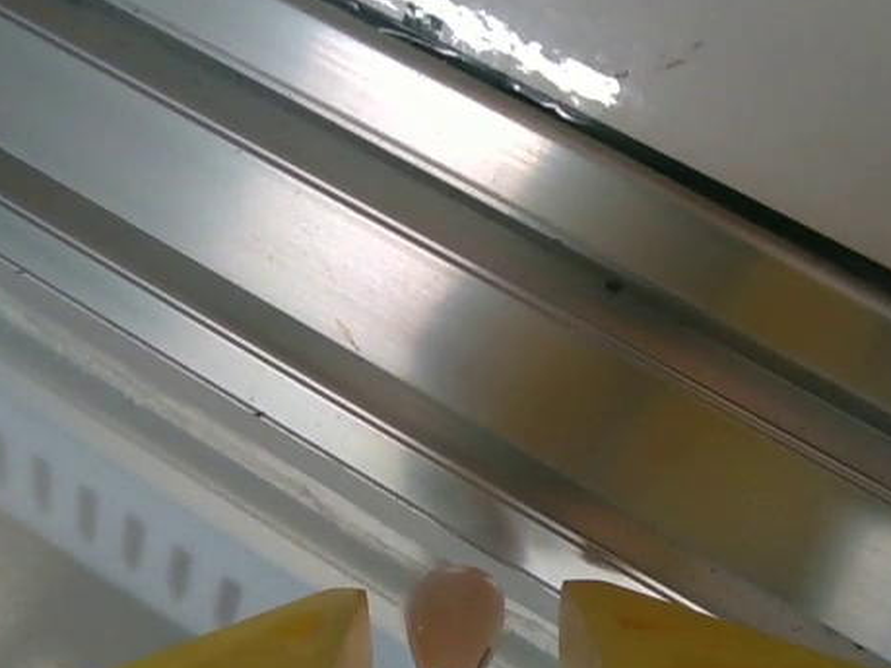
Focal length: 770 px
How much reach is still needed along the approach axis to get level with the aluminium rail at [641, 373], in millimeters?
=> 6 millimeters along the approach axis.
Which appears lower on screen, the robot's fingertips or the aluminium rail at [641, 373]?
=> The robot's fingertips are lower in the picture.
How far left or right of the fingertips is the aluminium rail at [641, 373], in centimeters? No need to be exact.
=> About 2 centimeters to the right, I think.
